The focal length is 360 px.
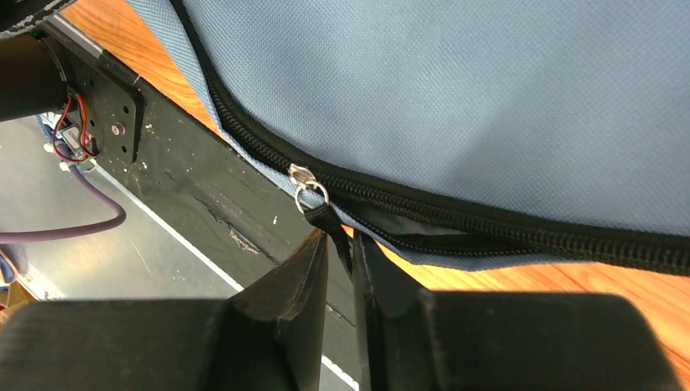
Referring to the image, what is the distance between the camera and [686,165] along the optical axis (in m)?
0.099

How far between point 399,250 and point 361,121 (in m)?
0.049

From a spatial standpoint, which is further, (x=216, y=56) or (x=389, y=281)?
(x=216, y=56)

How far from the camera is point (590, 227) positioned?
11.1cm

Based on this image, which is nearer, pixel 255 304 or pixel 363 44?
pixel 255 304

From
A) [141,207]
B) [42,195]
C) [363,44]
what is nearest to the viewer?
[363,44]

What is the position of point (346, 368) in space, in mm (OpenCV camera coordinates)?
(1, 141, 294)

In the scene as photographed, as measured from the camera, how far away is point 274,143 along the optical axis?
134 millimetres

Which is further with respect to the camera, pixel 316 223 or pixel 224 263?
pixel 224 263

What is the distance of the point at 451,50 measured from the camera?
0.117 meters

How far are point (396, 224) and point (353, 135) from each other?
0.119 feet

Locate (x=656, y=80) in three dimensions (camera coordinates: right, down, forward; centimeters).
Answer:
(8.5, -3.1, 9.8)

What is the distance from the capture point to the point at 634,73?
100 millimetres

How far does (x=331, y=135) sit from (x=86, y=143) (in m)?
0.305

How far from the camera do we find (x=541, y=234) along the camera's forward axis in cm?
11.4

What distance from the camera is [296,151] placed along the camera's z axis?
136mm

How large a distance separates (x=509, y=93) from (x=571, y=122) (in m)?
0.020

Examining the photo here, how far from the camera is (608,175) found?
10.7 cm

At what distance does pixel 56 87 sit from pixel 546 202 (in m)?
0.353

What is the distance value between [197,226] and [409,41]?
0.252m

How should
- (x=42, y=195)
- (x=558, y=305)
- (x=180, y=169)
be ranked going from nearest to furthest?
(x=558, y=305)
(x=180, y=169)
(x=42, y=195)

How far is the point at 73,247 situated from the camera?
0.465 metres

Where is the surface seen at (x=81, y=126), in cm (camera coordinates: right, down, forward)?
(-23.5, -6.2, 31.4)
